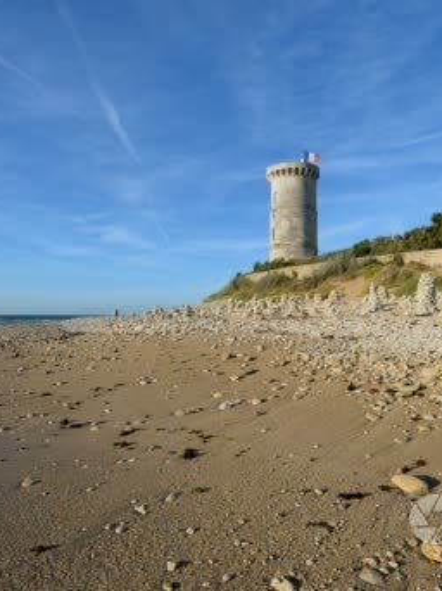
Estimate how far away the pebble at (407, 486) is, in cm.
358.7
